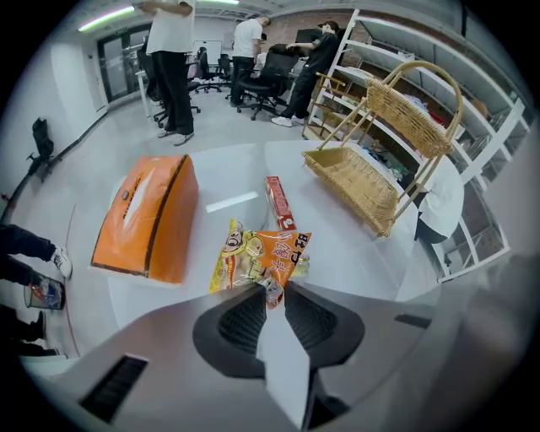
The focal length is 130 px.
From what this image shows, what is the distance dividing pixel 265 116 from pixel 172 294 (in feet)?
7.340

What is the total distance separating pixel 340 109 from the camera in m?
1.393

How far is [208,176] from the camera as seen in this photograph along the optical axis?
219 mm

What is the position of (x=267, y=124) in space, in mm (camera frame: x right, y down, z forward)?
(-77, -1265, 1484)

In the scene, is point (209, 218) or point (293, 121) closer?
point (209, 218)

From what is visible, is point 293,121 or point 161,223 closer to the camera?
point 161,223

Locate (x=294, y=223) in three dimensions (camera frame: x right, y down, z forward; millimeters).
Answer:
(32, 8, 193)

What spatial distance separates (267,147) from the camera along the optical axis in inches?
12.51

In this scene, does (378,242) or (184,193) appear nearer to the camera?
(184,193)

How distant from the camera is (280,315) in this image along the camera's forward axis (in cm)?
13.4

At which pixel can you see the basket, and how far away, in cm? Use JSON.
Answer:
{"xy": [362, 182], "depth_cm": 30.3}

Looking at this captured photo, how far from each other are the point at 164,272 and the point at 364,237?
32.7 centimetres

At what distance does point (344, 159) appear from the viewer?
1.110ft

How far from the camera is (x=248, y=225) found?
18.9 cm

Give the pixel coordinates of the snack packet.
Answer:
[261,252]

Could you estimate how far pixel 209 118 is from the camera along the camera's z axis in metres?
1.294

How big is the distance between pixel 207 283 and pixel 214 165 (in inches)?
8.57

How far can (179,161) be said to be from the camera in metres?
0.131

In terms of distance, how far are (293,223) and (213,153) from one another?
0.240m
